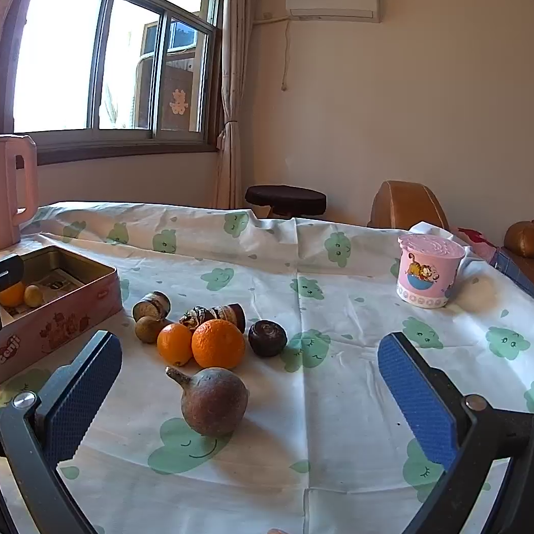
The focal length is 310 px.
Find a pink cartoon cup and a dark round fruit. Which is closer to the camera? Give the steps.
Pink cartoon cup: pixel (429, 261), depth ≈ 36.1 cm
Dark round fruit: pixel (265, 337), depth ≈ 28.1 cm
Compare the depths: 28.1 < 36.1
Answer: dark round fruit
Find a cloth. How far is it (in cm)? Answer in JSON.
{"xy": [325, 463], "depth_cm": 16.6}
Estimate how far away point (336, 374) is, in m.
0.256
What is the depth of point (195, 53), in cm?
214.2
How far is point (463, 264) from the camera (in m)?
0.408
